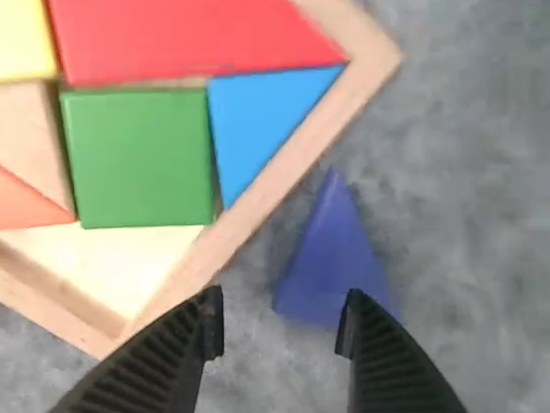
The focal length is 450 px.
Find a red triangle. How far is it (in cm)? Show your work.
Pixel: (181, 28)
Edges: (55, 36), (323, 36)
Size in pixels = 323 - 55 = 268 px
Physical size ~ 6.4 cm
Depth = focal length * physical size / size in pixels = 450 * 6.4 / 268 = 10.7 cm
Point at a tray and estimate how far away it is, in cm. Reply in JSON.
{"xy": [372, 60], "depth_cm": 11.5}
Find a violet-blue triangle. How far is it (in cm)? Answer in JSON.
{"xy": [329, 259], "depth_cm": 13.9}
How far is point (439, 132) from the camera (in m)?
0.135
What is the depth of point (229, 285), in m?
0.146
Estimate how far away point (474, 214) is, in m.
0.144
